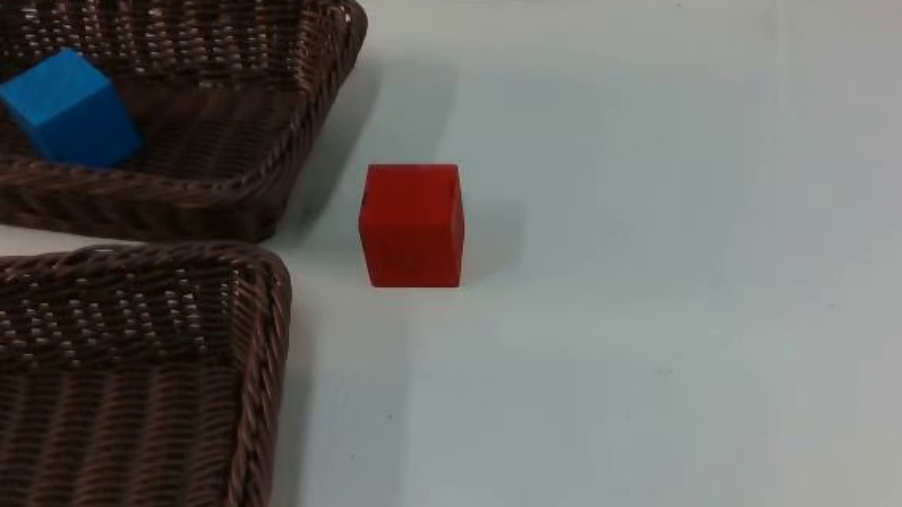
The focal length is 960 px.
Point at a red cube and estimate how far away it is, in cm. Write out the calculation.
Position in the image: (413, 225)
Edge pixels: (411, 165), (411, 286)
Span in the image = 286 - 165 = 121 px
Physical span ≈ 6.6 cm
Distance = focal length × physical span / span in the image = 960 × 6.6 / 121 = 52.4 cm
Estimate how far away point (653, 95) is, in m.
0.630
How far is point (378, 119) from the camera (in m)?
0.630
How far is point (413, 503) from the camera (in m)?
0.444
